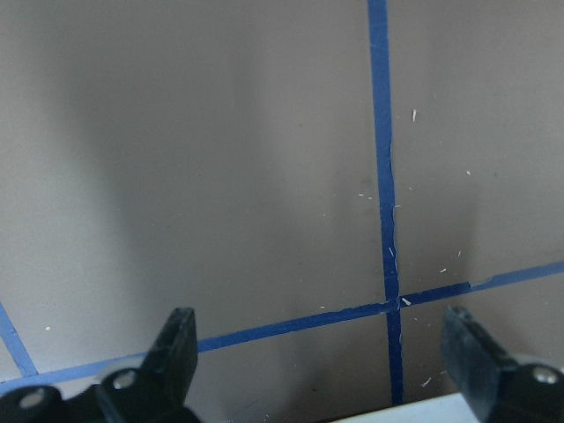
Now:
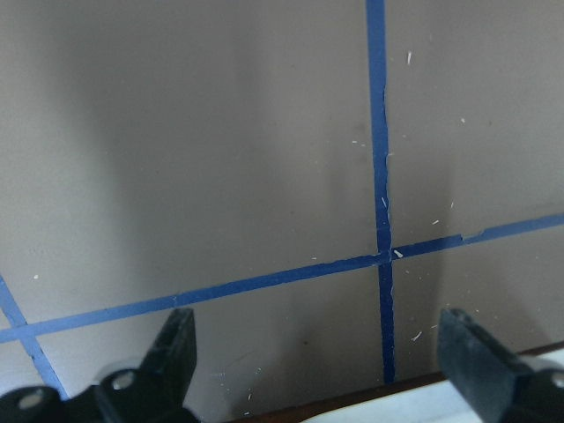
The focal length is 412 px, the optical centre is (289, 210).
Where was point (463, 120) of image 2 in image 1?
[468, 172]
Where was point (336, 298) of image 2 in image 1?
[344, 345]
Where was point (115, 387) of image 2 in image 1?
on the gripper
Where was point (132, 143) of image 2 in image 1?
[144, 200]
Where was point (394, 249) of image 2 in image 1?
[402, 297]
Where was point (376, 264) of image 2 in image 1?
[384, 312]
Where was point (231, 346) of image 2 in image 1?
[239, 394]
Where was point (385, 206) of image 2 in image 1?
[392, 256]
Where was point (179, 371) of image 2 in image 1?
on the gripper
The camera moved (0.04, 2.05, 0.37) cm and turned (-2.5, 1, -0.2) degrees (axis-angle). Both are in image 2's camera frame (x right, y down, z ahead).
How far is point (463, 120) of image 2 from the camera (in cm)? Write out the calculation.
Match in image 1: (468, 172)
Lens distortion: small
Corrected for the turn = (468, 172) rotated by (2.5, -1, 0.2) degrees = (461, 155)
Shift in y = 155 - 120 = 35 px
Pixels from centre = 155 - 210 = -55 px
Depth = (focal length * move down - pixels from centre * move ahead) / shift = (412 * 2.05 - (-55) * 0.37) / 35 = (844.6 - (-20.35)) / 35 = 864.95 / 35 = 24.7 cm
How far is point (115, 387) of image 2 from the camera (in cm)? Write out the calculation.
Match in image 1: it moves with the camera, so can't triangulate
Estimated depth: about 9.5 cm
